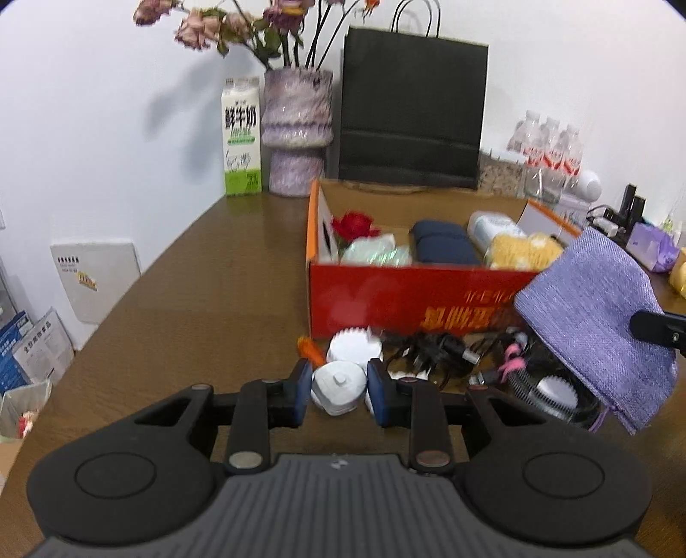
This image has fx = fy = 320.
Operator: In terms of distance to the camera, which is greater: the ridged white lid at 354,347 or the brown wooden table at 206,275?
Robot: The brown wooden table.
Operator: Tell me by how much the spot at pixel 212,192 is farther from the camera than the red cardboard box at 407,296. In cm, please.
Robot: 45.5 cm.
Operator: Is it the spot at pixel 439,147 or the orange scrap at 312,349 that's closer to the camera?
Robot: The orange scrap at 312,349.
Operator: I want to know how far the spot at pixel 425,199 is from the camera. In cm, please.
Robot: 42.1 cm.
Operator: How far away does the spot at pixel 512,277 sit from the point where this was shot? In cm, please.
Robot: 22.3 cm.
